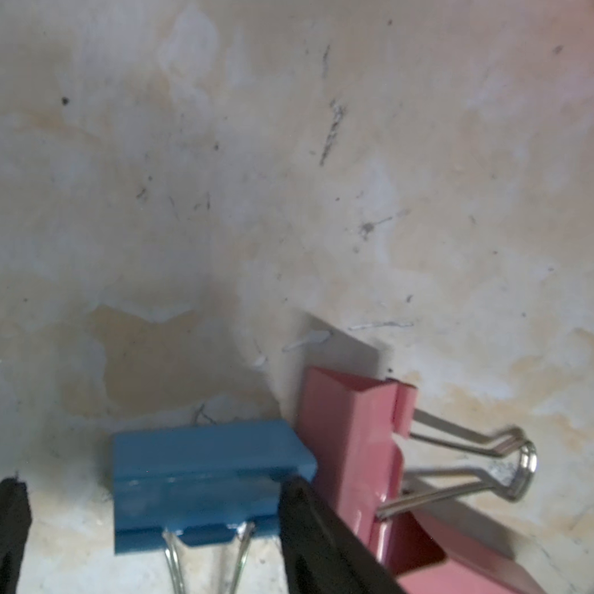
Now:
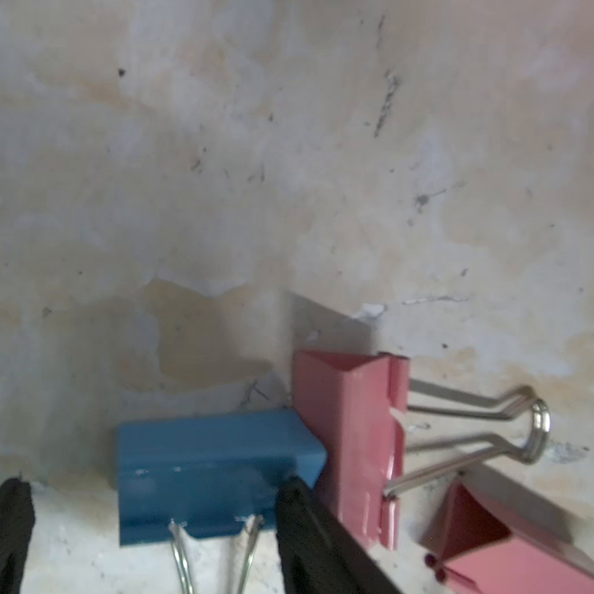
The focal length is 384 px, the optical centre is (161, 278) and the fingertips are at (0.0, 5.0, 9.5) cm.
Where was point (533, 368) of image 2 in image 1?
[476, 391]
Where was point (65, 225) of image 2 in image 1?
[9, 252]
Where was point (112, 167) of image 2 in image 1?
[57, 194]
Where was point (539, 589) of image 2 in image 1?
out of view
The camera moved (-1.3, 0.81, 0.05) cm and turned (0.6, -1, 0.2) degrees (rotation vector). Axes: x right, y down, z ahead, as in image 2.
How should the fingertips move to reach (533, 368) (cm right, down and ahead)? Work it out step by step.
Same point in image 1: (476, 391)
Lens distortion: small
With the camera's turn undone = (476, 391) rotated by (-0.6, 1, -0.2) degrees = (489, 396)
Parallax in x = 489 - 533 = -44 px
Pixels from centre = 489 - 161 = 328 px
Depth = (focal length * move right - pixels from centre * move ahead) / parallax = (384 * (-1.3) - 328 * 0.05) / (-44) = (-499.2 - 16.4) / (-44) = -515.6 / (-44) = 11.7 cm
Right of the camera ≈ 11.4 cm
Down from the camera ≈ 2.6 cm
From the fingertips = (right, down, depth) - fingertips = (11.4, 2.6, 11.7) - (0.0, 5.0, 9.5) = (11.4, -2.4, 2.2) cm
Between the fingers? no
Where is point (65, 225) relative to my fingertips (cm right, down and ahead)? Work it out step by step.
Same point in image 1: (9, 252)
Lens distortion: small
With the camera's turn undone = (9, 252) rotated by (-0.6, 1, -0.2) degrees = (17, 257)
Parallax in x = 17 - 65 = -48 px
Pixels from centre = 17 - 161 = -144 px
Depth = (focal length * move right - pixels from centre * move ahead) / parallax = (384 * (-1.3) - (-144) * 0.05) / (-48) = (-499.2 - (-7.2)) / (-48) = -492 / (-48) = 10.2 cm
Right of the camera = (x - centre x) * depth / focal length = (65 - 161) * 10.2 / 384 = -2.5 cm
Down from the camera = (y - centre y) * depth / focal length = (225 - 278) * 10.2 / 384 = -1.4 cm
From the fingertips = (right, down, depth) - fingertips = (-2.5, -1.4, 10.2) - (0.0, 5.0, 9.5) = (-2.5, -6.4, 0.7) cm
Between the fingers? no
